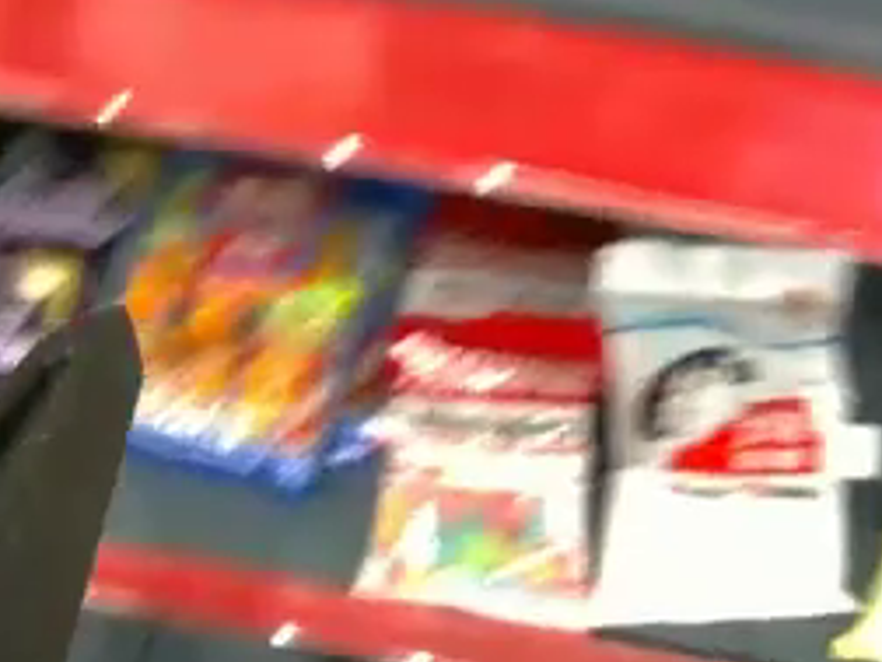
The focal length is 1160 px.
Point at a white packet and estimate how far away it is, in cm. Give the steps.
Position in the image: (736, 443)
Edge pixels: (609, 430), (878, 433)
Apparent size = sqrt((878 - 609)^2 + (433 - 430)^2) = 269 px
True size ≈ 15.4 cm
Depth = focal length * true size / apparent size = 1160 * 15.4 / 269 = 66.4 cm
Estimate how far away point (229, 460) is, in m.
0.631
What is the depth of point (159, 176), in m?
0.708
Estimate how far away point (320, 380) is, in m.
0.652
